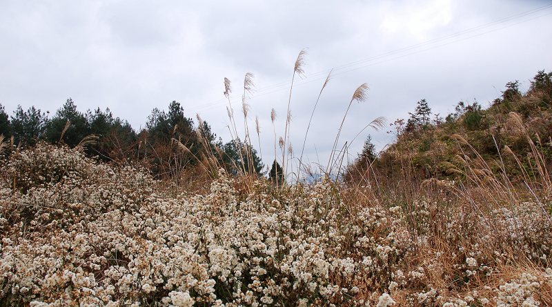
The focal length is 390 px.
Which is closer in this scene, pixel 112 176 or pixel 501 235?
pixel 501 235

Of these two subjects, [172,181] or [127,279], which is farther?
[172,181]

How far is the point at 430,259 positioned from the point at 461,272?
11.8 inches

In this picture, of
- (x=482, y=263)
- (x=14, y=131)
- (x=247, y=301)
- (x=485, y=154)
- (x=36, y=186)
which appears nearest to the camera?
(x=247, y=301)

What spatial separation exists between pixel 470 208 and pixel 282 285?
9.64ft

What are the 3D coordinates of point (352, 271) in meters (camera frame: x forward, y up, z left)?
(2.89, -0.88, -0.57)

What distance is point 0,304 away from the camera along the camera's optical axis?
2.92m

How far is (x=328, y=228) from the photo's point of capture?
388 centimetres

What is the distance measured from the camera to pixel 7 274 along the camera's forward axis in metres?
2.67

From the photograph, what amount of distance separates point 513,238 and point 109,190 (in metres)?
6.03

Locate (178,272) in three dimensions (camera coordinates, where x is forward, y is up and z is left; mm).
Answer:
(2422, -745, 610)

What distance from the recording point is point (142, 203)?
6.04 m

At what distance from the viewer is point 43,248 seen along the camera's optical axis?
285 centimetres

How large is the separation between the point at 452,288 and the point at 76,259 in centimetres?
319

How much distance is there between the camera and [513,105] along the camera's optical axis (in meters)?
13.9

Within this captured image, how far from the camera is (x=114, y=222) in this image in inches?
158

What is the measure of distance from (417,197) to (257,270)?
3476mm

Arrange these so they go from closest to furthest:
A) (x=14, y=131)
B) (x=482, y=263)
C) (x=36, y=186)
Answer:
(x=482, y=263), (x=36, y=186), (x=14, y=131)

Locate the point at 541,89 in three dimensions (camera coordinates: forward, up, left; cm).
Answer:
(1409, 233, -966)

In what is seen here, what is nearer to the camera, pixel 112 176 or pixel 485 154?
pixel 112 176

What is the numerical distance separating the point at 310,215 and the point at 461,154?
8745 millimetres

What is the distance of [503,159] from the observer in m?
10.5

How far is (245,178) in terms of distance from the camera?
6.04 meters
